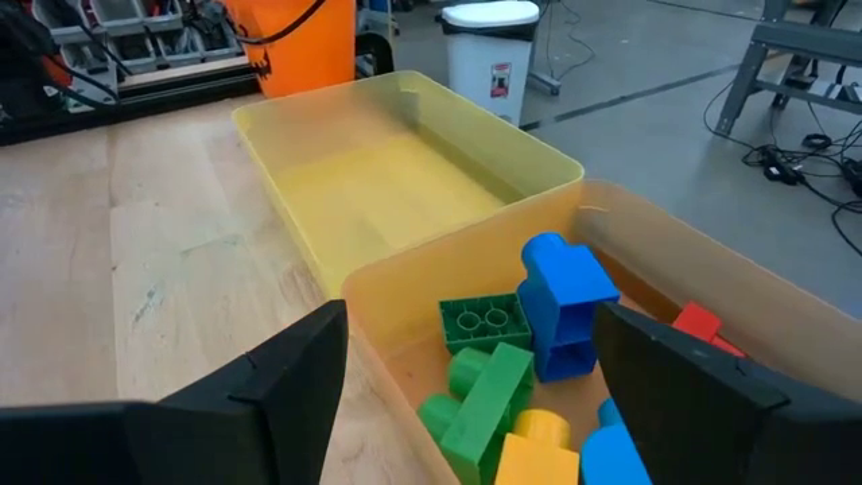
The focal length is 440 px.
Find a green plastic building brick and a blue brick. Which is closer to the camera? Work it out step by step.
Green plastic building brick: pixel (482, 321), depth ≈ 26.1 cm
Blue brick: pixel (567, 284), depth ≈ 21.4 cm
Compare the depths: 21.4 < 26.1
Answer: blue brick
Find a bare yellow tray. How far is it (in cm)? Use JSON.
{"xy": [391, 160], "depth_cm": 43.3}
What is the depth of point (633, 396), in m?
0.088
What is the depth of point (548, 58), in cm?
334.1
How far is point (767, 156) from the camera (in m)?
2.038
